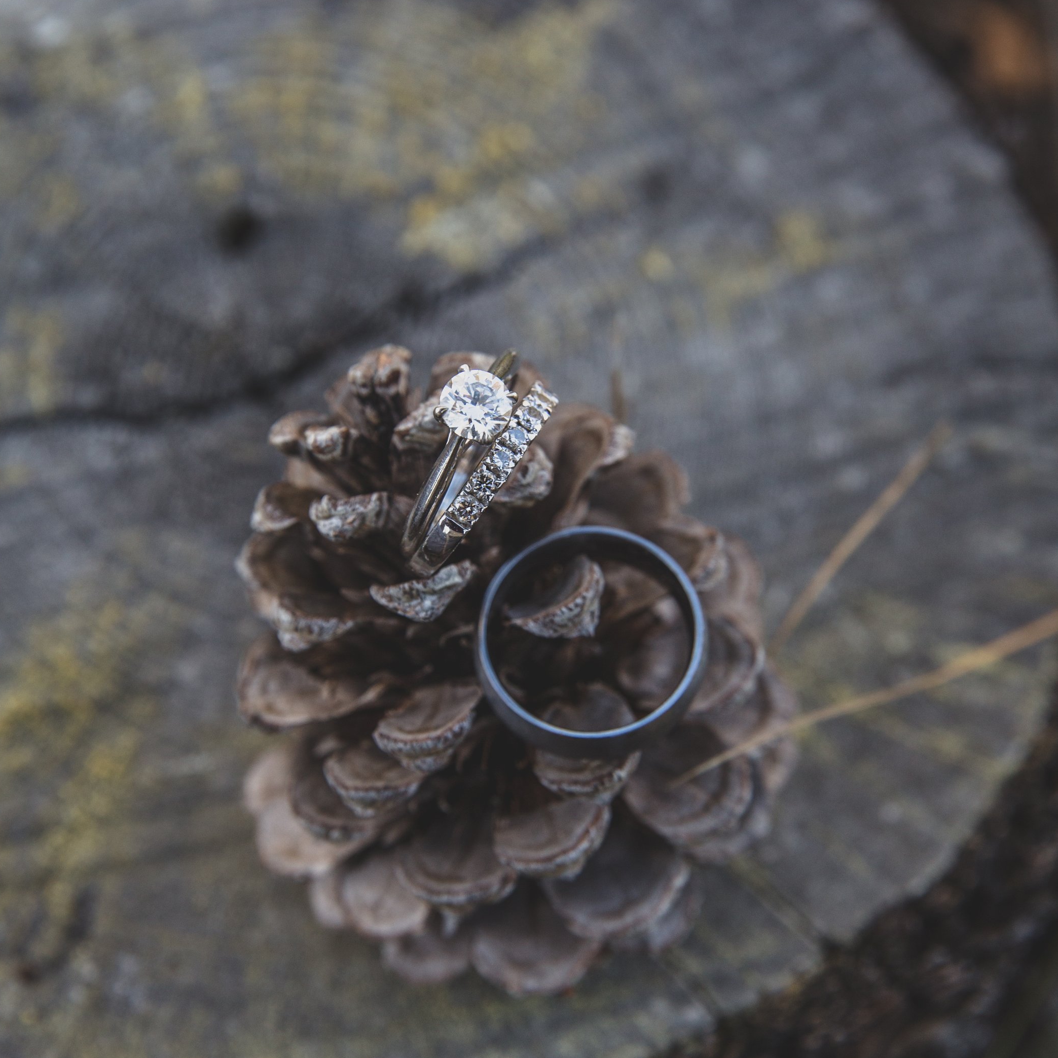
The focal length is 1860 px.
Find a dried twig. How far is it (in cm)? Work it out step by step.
Pixel: (859, 534)
Edges: (768, 652), (948, 426)
Size in the image = √((948 − 768)² + (652 − 426)²) = 289 px
Physical size ≈ 3.4 cm
Depth = focal length × physical size / size in the image = 1860 × 3.4 / 289 = 21.9 cm
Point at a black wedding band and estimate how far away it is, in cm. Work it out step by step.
Pixel: (616, 555)
Edges: (572, 758), (616, 530)
Size in the image = √((616 − 572)² + (758 − 530)²) = 232 px
Physical size ≈ 2.1 cm
Depth = focal length × physical size / size in the image = 1860 × 2.1 / 232 = 16.8 cm
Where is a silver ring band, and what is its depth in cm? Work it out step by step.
Pixel: (468, 428)
Edges: (407, 560), (502, 353)
Size in the image = √((502 − 407)² + (560 − 353)²) = 228 px
Physical size ≈ 1.9 cm
Depth = focal length × physical size / size in the image = 1860 × 1.9 / 228 = 15.5 cm
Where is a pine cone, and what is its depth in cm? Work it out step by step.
Pixel: (426, 724)
Edges: (340, 382), (614, 946)
Size in the image = √((614 − 340)² + (946 − 382)²) = 627 px
Physical size ≈ 6.2 cm
Depth = focal length × physical size / size in the image = 1860 × 6.2 / 627 = 18.4 cm
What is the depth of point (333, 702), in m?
0.182
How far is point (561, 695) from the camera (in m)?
0.185
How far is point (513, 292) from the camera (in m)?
0.224
